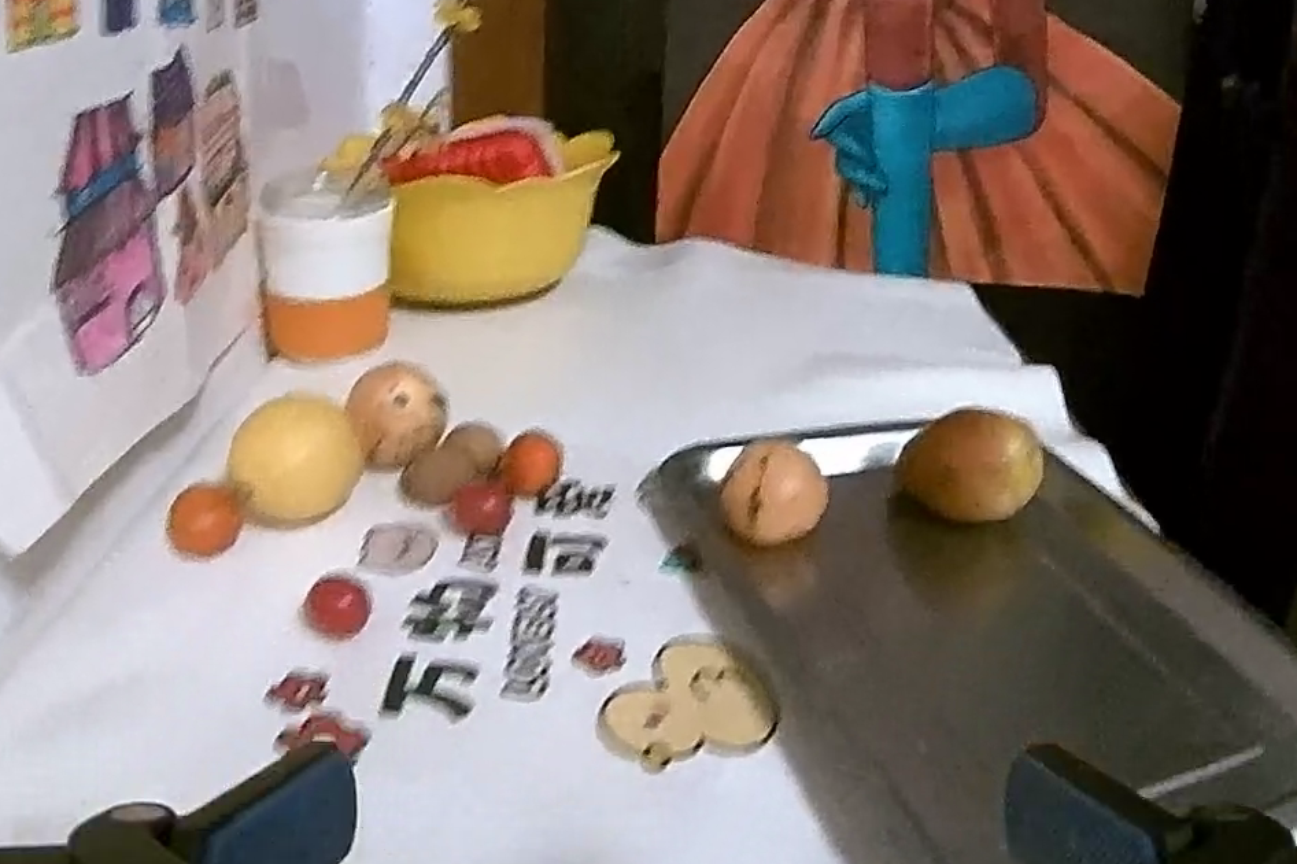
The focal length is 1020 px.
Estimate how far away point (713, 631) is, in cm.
38.8
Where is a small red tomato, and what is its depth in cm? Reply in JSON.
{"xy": [339, 604], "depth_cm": 36.1}
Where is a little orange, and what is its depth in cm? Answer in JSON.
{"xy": [529, 461], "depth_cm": 45.9}
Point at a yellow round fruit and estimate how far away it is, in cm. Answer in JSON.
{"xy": [294, 454], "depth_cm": 41.4}
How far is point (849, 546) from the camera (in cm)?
44.7
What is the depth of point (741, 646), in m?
0.381
